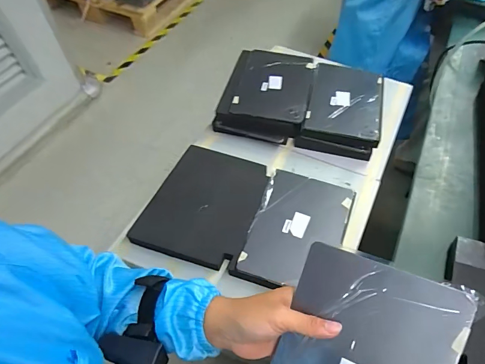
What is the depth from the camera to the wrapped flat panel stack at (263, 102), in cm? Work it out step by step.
Edge pixels: (223, 91), (307, 108)
Physical size across the line of sight ≈ 21.7 cm
Size in the image = sqrt((307 - 223)^2 + (108 - 91)^2) = 86 px
Focal length ≈ 340 px
Depth = focal length * physical size / size in the image = 340 * 21.7 / 86 = 85.8 cm
